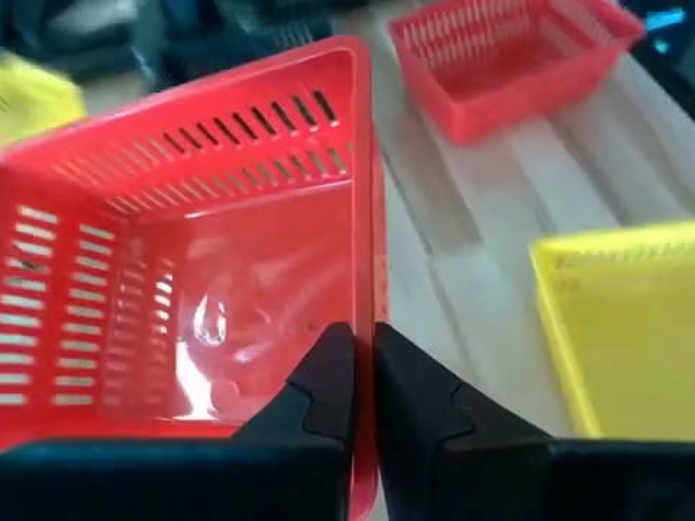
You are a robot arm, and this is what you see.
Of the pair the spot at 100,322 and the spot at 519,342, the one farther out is the spot at 519,342.
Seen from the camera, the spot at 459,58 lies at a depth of 16.1 in.
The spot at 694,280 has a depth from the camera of 11.1 in.
